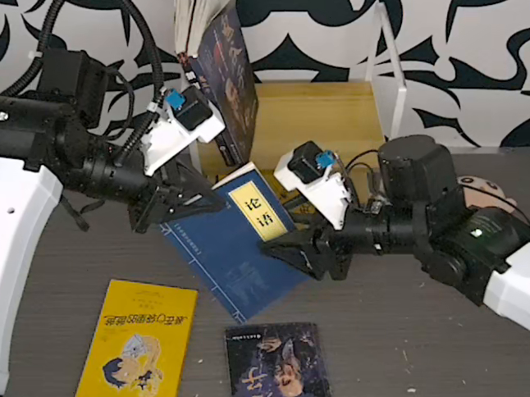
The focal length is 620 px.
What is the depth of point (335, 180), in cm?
64.1
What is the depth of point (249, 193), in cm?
69.2
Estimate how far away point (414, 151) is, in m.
0.583
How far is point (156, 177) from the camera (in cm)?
60.9
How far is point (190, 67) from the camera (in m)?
0.793
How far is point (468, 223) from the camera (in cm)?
58.3
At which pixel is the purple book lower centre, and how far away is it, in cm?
(281, 389), 91.3 cm
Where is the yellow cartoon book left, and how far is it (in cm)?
(137, 356), 94.6 cm
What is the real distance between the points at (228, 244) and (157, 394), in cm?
32.0
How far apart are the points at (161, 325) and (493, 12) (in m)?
0.764
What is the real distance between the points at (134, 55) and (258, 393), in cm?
62.9
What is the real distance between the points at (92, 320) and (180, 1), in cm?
50.0
